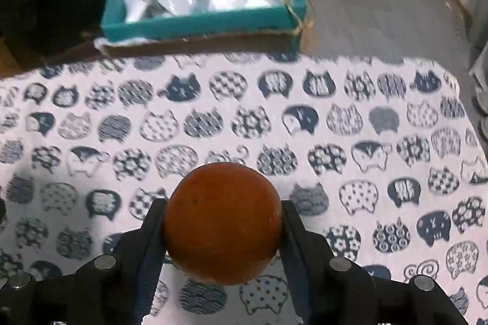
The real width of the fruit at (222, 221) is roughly 1.6 inches.
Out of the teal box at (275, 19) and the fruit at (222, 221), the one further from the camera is the teal box.
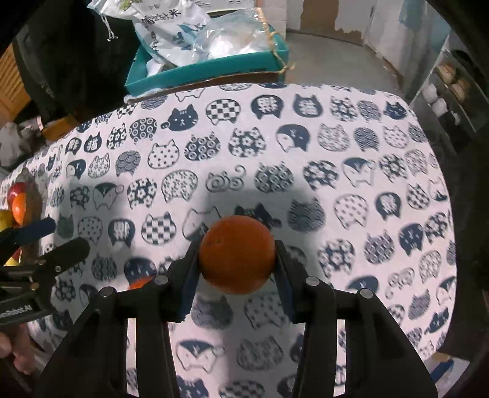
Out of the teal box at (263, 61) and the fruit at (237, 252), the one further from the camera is the teal box.
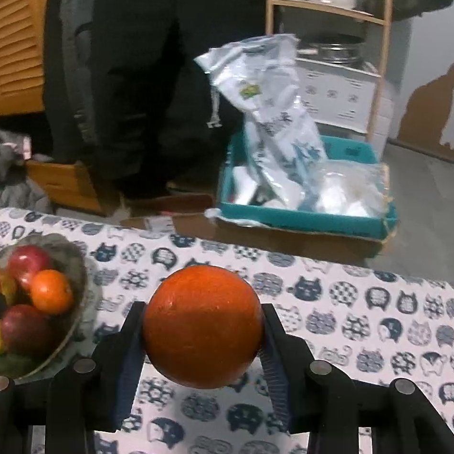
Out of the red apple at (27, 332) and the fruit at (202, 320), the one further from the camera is the red apple.
